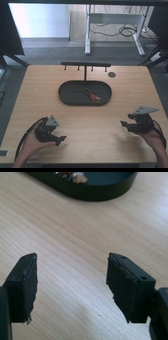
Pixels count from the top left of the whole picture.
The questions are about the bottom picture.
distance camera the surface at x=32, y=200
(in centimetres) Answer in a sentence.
The depth of the surface at x=32, y=200 is 22.6 cm.

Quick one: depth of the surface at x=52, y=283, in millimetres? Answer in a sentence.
The range from the camera to the surface at x=52, y=283 is 169 mm.

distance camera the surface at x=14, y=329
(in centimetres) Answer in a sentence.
The surface at x=14, y=329 has a depth from the camera of 14.1 cm.

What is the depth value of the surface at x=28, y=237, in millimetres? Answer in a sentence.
The distance from the camera to the surface at x=28, y=237 is 193 mm.

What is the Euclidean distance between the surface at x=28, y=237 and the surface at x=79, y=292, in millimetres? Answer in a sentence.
The direct distance between the surface at x=28, y=237 and the surface at x=79, y=292 works out to 96 mm.

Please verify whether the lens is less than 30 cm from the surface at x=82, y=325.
yes

